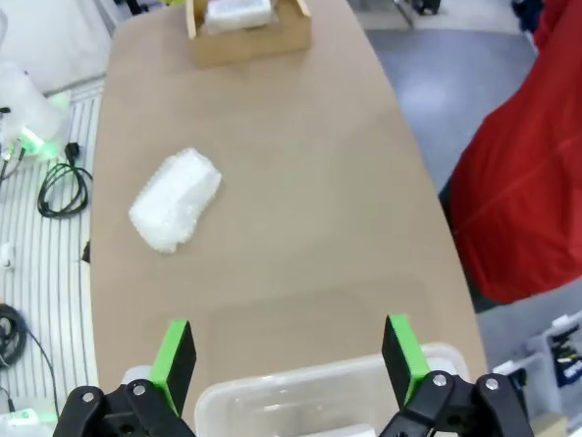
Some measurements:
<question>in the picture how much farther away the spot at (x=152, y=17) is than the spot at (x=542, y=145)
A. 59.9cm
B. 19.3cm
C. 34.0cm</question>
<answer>C. 34.0cm</answer>
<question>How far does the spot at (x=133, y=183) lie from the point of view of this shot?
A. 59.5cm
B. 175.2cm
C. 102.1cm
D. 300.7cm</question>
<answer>A. 59.5cm</answer>
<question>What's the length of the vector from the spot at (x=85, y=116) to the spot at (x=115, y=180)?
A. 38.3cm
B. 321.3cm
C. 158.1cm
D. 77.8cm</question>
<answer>A. 38.3cm</answer>
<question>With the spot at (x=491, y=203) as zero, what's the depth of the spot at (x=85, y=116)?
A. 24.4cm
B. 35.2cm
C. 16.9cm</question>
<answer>A. 24.4cm</answer>
